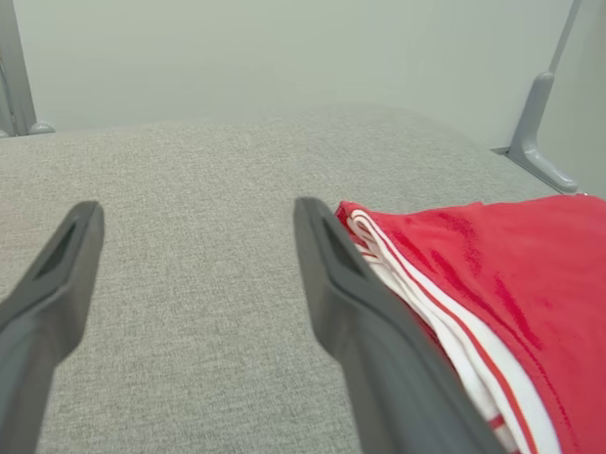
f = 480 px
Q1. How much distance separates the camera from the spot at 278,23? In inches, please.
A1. 28.7 inches

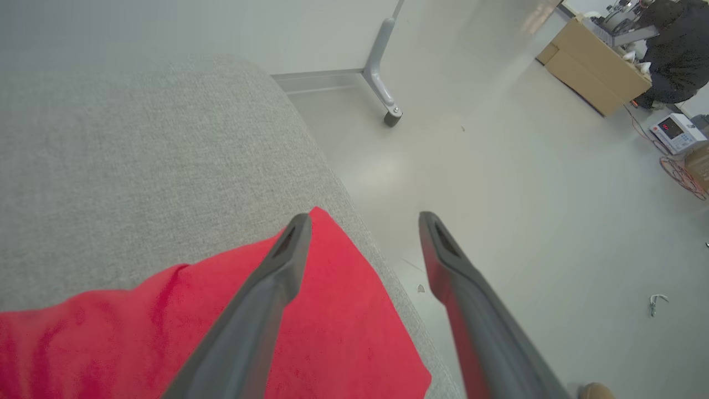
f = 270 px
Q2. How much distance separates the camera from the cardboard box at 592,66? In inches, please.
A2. 62.4 inches

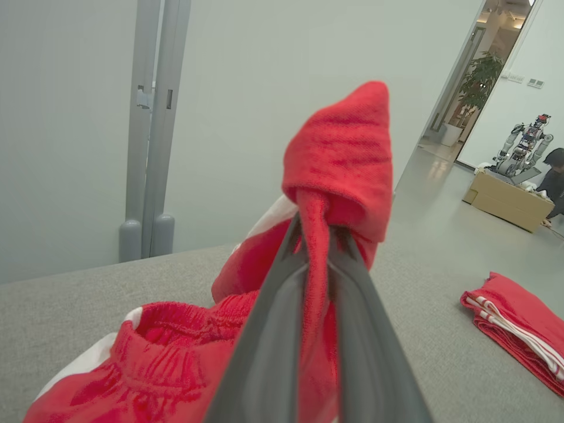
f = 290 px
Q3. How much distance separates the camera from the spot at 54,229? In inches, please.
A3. 20.5 inches

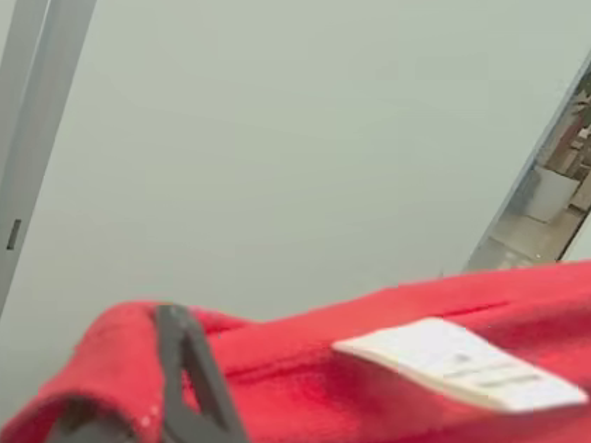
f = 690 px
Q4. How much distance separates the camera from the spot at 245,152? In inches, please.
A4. 32.4 inches

